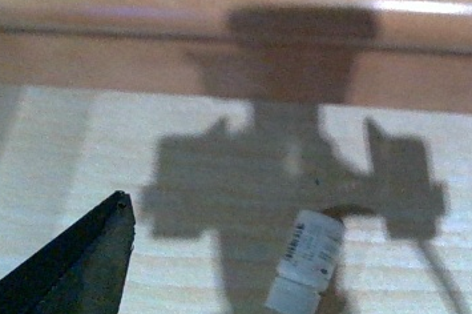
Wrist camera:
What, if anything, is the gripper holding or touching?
The gripper does not appear to be holding or touching anything.
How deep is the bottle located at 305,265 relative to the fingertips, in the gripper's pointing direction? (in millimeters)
Around 139 millimeters to go.
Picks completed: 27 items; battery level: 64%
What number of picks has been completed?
27 items
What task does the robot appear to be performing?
The robot appears to be approaching a small white bottle, possibly in order to pick it up.
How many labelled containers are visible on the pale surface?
There is one labelled container on the surface.
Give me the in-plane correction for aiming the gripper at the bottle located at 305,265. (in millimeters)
7 millimeters left and 168 millimeters down, then it's aligned.
